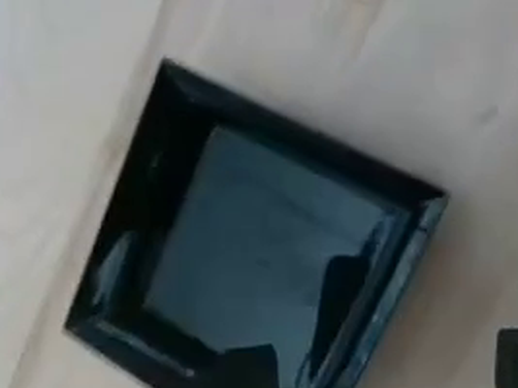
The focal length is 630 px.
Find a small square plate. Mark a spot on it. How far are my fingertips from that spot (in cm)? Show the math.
Where the fingertips would meet: at (381, 352), depth ≈ 11.0 cm
Small square plate: at (251, 266), depth ≈ 13.1 cm
Ahead = object depth - fingertip depth = 13.1 - 11.0 = 2.1 cm
Right of the fingertips ≈ -2.5 cm
Down from the fingertips ≈ -1.4 cm
Total distance = sqrt(ahead^2 + right^2 + down^2) = sqrt(2.1^2 + (-2.5)^2 + (-1.4)^2) = 3.6 cm
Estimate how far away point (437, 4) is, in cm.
11.8
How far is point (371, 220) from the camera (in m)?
0.122
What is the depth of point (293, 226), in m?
0.128
